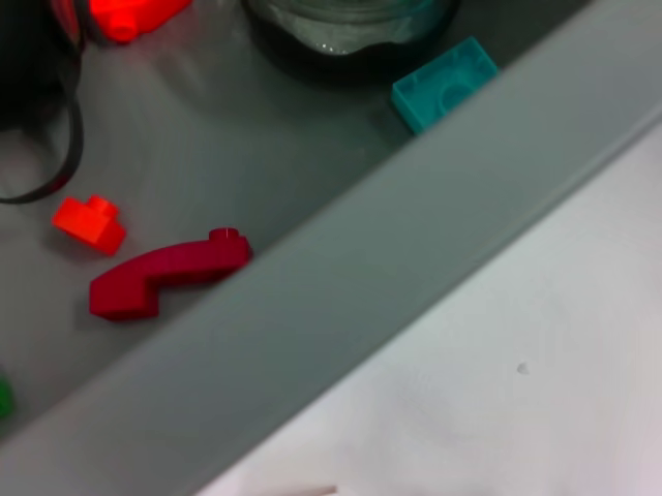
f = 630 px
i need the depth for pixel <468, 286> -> Maybe 20.2 cm.
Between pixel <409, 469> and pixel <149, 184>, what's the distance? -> ~12.3 cm
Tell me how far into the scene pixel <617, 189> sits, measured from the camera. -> Close to 20.8 cm.
